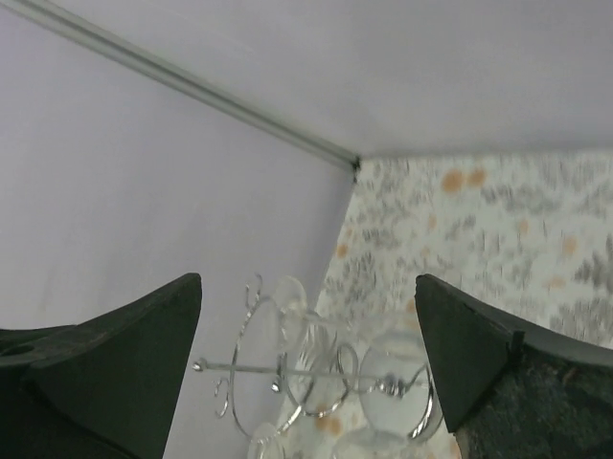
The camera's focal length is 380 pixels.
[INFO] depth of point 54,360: 6 centimetres
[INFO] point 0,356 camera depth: 7 centimetres
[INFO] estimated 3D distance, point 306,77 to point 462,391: 46 centimetres
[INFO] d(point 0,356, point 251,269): 69 centimetres
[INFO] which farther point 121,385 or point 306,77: point 306,77
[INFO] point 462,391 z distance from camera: 10 centimetres
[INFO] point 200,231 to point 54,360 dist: 65 centimetres
